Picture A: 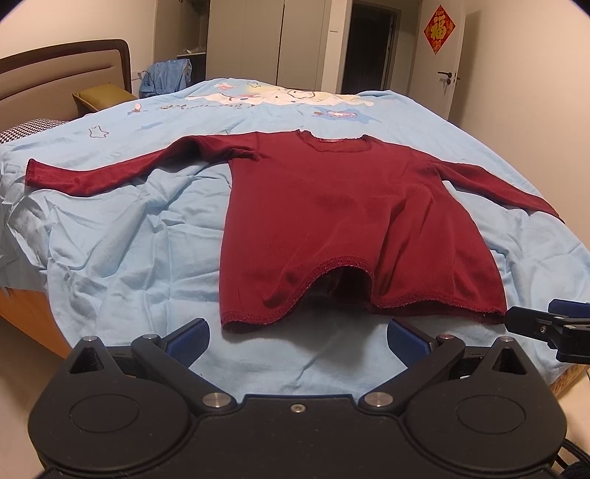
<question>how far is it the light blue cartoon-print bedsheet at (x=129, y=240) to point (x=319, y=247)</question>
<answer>20.3cm</answer>
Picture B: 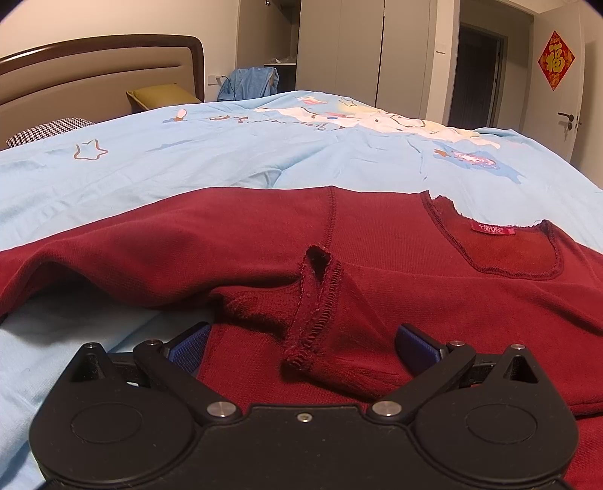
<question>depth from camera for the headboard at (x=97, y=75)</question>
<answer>93.7cm</answer>
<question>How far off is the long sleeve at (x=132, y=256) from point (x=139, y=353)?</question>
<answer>6.1cm</answer>
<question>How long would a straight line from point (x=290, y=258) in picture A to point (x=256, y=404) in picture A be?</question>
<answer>21.0cm</answer>
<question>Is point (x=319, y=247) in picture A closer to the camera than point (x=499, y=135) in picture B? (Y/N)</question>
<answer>Y</answer>
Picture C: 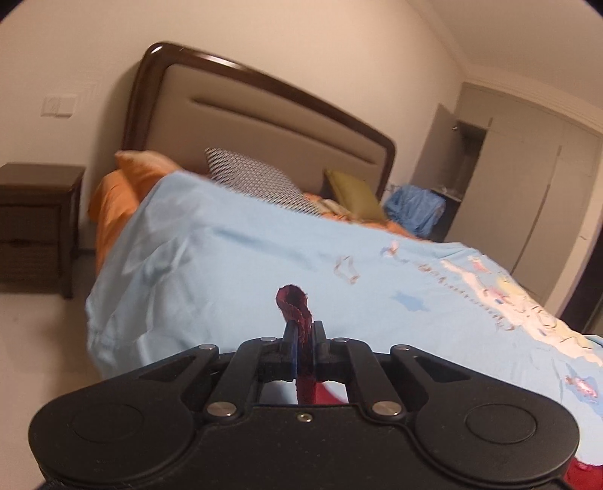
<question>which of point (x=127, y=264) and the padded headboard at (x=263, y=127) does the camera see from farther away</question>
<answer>the padded headboard at (x=263, y=127)</answer>
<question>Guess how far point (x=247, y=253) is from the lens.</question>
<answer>39.2cm</answer>
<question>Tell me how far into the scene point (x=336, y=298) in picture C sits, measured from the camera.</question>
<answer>49.2cm</answer>
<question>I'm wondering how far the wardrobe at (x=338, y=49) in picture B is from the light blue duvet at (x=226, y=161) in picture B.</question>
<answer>261.5cm</answer>
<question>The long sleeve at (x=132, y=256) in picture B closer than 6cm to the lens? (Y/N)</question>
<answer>N</answer>
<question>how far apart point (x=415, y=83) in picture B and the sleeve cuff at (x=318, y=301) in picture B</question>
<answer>275.5cm</answer>
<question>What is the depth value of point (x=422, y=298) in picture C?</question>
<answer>70.1cm</answer>
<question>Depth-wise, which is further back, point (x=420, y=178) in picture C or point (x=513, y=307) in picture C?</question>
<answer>point (x=420, y=178) in picture C</answer>
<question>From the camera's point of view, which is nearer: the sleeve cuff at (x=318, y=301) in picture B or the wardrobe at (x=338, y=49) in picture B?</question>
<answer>the sleeve cuff</answer>
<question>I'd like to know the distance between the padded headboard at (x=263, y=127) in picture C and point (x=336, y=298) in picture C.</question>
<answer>111.3cm</answer>
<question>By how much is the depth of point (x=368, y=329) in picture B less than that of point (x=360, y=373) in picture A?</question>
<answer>7.2cm</answer>
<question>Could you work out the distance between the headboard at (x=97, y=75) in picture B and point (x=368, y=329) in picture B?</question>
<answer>171.5cm</answer>
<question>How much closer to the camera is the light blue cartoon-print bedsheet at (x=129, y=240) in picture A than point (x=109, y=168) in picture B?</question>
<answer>10.4cm</answer>
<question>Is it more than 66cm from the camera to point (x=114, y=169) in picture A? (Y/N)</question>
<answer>N</answer>
